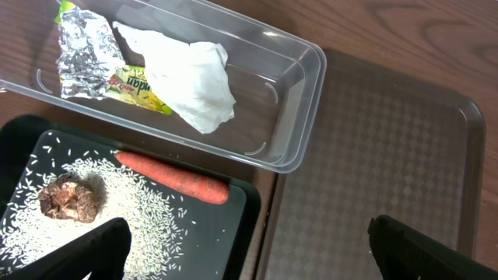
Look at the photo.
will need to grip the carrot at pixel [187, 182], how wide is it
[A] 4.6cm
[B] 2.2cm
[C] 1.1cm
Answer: [B]
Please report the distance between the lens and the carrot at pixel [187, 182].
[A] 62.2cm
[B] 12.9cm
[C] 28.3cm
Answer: [C]
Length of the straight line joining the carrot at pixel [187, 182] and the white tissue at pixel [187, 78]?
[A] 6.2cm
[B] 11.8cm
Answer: [B]
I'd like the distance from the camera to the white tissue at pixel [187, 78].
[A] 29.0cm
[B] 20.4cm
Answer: [A]
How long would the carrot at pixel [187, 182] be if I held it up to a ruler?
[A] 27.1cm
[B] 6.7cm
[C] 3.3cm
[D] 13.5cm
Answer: [D]
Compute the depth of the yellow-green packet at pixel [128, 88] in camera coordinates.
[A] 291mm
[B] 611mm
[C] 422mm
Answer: [A]
